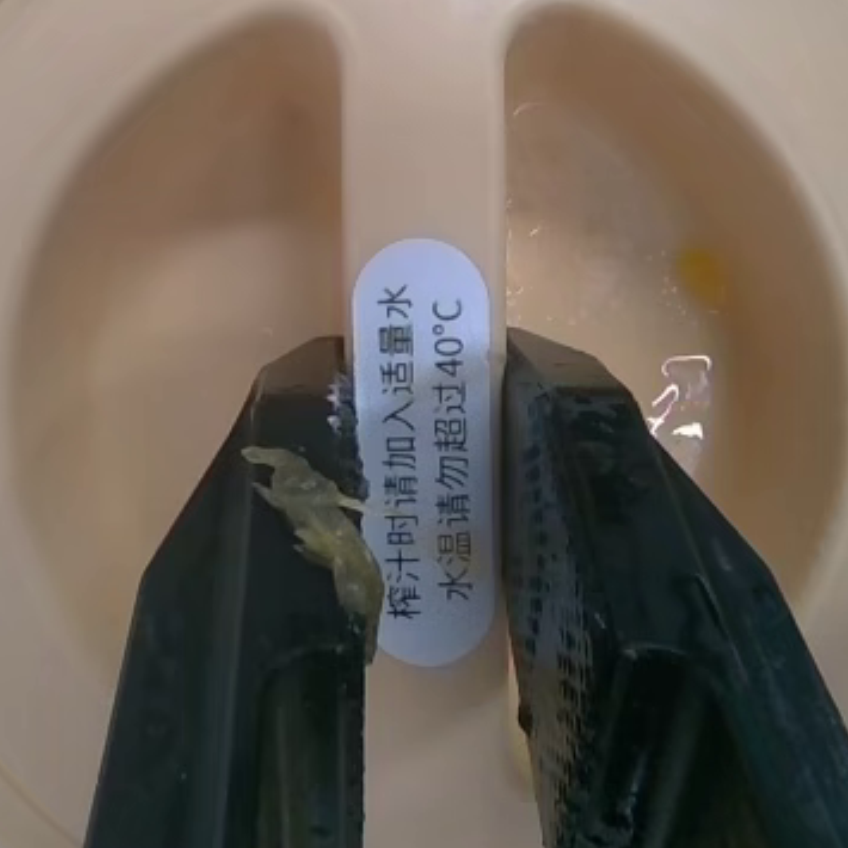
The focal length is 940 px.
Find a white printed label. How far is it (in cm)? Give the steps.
Location: (419, 297)
Edges: (419, 239), (432, 664)
Size in the image = √((432 - 419)² + (664 - 239)²) = 425 px
Real size ≈ 4.3 cm
Distance from the camera = focal length × real size / size in the image = 940 × 4.3 / 425 = 9.5 cm
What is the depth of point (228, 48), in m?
0.100
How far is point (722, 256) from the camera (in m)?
0.111
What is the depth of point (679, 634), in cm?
6.1
